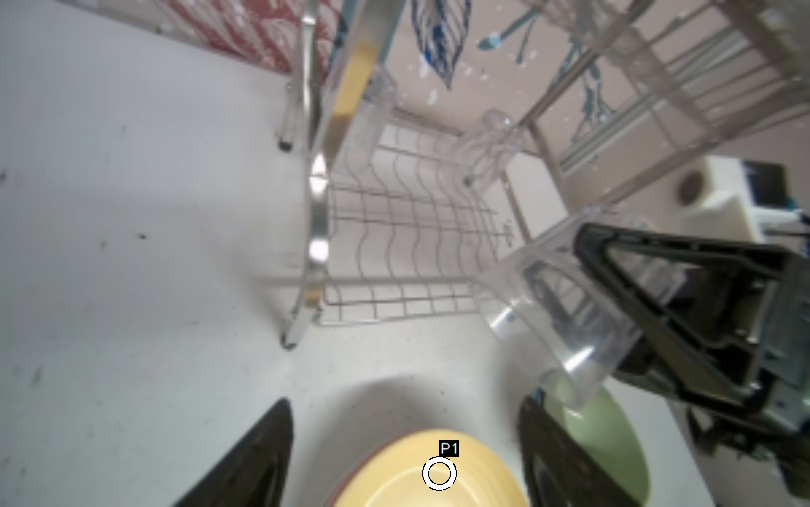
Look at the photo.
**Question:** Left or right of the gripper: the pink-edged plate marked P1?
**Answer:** The answer is right.

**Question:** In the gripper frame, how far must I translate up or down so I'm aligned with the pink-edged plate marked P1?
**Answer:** Estimate: 18.2 cm down.

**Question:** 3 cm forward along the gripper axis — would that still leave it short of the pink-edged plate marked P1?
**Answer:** yes

